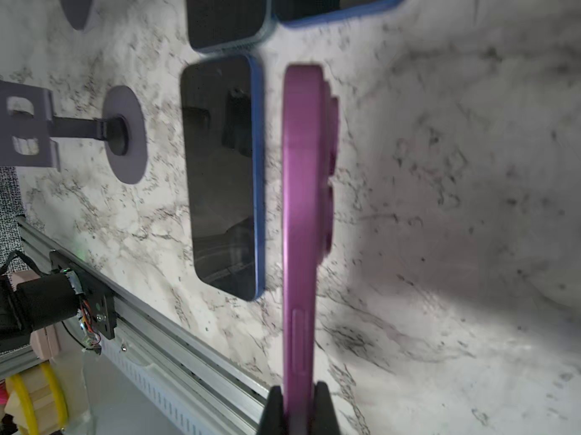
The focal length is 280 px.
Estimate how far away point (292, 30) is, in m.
0.149
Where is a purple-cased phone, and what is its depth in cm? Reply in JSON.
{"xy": [309, 104], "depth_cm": 5.0}
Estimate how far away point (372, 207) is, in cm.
14.2
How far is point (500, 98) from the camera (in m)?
0.106
